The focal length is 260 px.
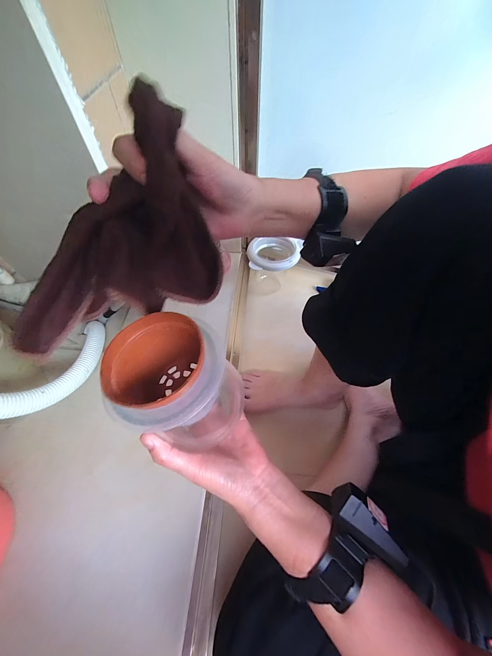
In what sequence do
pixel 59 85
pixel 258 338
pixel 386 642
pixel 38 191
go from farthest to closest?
pixel 258 338, pixel 38 191, pixel 59 85, pixel 386 642

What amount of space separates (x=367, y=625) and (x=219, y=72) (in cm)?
71.7

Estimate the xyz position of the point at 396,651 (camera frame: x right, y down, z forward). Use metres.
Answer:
(0.116, 0.247, 0.196)

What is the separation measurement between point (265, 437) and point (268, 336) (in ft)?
0.792

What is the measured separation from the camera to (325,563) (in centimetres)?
22.6

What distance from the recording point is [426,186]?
0.702ft

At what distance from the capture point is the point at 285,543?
23.9 cm

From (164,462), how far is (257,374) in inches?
13.47

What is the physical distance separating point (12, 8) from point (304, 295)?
2.088ft

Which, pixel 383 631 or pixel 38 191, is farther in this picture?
pixel 38 191

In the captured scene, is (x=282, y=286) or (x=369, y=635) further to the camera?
(x=282, y=286)

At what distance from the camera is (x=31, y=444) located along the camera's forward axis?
47.2 centimetres

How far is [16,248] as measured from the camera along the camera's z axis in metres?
0.552

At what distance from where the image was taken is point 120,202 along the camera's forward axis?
19.1 cm

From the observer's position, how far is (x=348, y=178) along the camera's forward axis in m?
0.296

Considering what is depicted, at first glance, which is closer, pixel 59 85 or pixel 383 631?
pixel 383 631

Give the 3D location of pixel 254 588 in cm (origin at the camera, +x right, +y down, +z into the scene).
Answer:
(1.1, 31.2, 30.9)

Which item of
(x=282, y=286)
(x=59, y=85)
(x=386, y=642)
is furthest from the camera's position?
(x=282, y=286)

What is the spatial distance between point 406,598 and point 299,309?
0.547m

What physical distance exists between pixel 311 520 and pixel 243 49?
0.653 meters

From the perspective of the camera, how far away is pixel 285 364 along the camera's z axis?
599mm

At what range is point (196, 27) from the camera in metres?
0.407

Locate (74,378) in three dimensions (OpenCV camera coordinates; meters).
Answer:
(-0.290, 0.086, 0.440)
